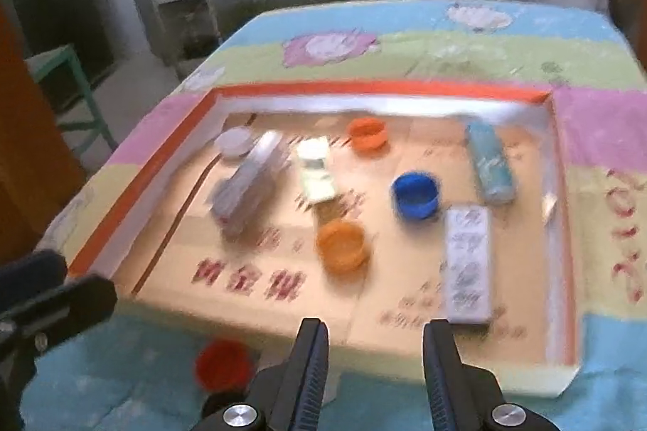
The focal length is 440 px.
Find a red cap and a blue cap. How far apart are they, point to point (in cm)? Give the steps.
Red cap: at (222, 368), depth ≈ 20.7 cm
Blue cap: at (416, 191), depth ≈ 27.6 cm
Offset in the image plane ≈ 14.0 cm
Depth offset = 27.6 − 20.7 = 6.9 cm
Distance = √(offset in the image plane² + depth offset²) = √(14.0² + 6.9²) = 15.6 cm
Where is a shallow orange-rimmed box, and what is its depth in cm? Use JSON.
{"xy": [167, 258], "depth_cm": 27.4}
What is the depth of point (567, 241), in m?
0.22
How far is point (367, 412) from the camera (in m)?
0.19
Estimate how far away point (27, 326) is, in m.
0.11
